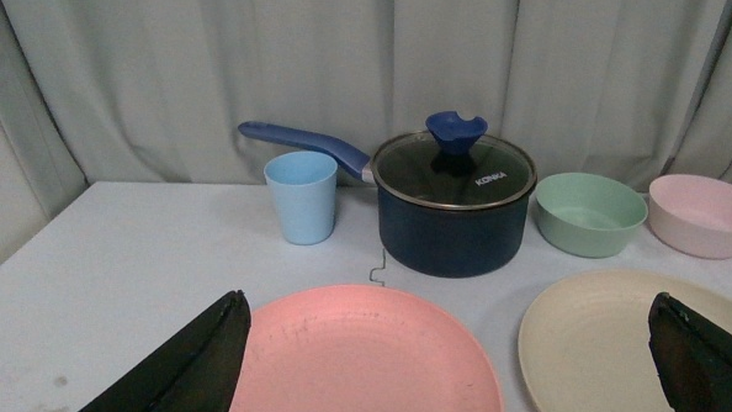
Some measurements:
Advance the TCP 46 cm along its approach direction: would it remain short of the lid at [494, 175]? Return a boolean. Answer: false
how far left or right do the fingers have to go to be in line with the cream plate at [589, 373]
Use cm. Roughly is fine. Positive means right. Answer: +15
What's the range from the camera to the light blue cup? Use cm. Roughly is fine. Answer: 51
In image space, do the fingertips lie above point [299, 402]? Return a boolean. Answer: true
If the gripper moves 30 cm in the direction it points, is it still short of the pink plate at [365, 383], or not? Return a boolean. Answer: false
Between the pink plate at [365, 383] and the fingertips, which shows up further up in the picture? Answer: the fingertips
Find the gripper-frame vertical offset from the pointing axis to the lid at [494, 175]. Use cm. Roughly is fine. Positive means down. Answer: +16
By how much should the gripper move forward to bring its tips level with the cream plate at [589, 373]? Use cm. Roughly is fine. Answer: 19
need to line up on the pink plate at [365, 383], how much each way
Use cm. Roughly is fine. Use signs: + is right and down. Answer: [-3, +25]
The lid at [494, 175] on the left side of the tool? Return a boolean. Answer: false
